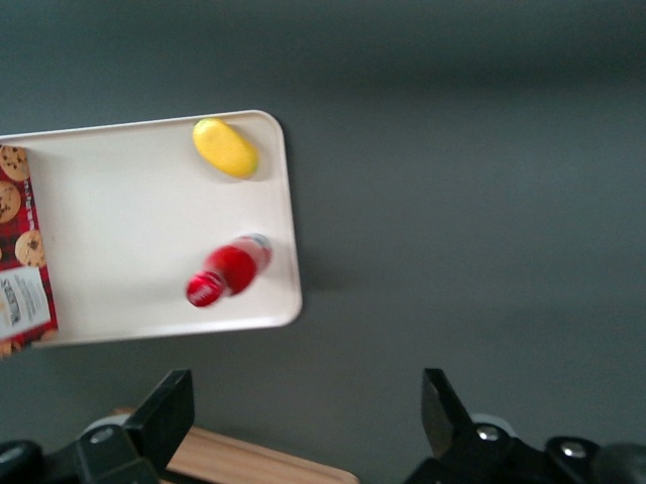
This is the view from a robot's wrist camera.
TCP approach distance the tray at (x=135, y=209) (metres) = 0.333
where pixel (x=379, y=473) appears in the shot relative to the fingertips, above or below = below
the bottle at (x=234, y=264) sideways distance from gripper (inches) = left by 3.1
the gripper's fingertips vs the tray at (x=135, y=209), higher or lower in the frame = lower
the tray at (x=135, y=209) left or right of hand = left
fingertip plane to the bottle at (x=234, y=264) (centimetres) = 21.7
